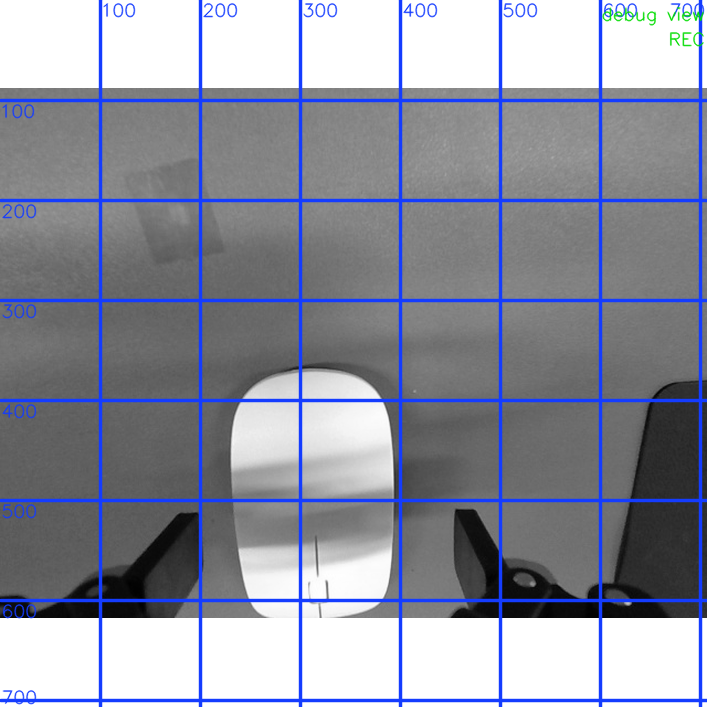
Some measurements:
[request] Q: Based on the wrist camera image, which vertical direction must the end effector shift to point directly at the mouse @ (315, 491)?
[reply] Up.
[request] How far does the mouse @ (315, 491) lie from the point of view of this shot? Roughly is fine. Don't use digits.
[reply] Sixteen centimetres.
